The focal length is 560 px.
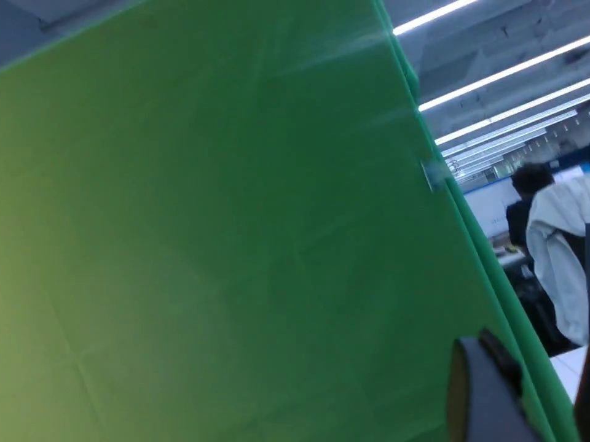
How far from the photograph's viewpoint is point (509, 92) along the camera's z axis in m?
5.80

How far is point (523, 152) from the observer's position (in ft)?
18.85

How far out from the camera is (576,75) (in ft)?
18.57

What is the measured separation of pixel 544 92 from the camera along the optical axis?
226.19 inches

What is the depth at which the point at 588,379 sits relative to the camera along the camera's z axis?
4.55 inches

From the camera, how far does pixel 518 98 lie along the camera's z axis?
18.964ft

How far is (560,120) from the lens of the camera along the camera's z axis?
5.77 meters

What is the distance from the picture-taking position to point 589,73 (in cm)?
563.8
